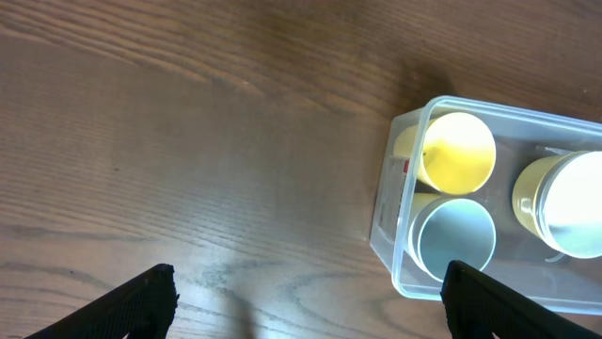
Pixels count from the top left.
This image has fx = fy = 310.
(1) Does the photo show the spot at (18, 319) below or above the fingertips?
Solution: below
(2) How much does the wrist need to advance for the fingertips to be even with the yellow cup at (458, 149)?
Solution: 9 in
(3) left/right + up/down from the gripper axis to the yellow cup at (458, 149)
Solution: right by 6 in and down by 2 in
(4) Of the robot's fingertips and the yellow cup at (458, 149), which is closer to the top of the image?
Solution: the yellow cup at (458, 149)
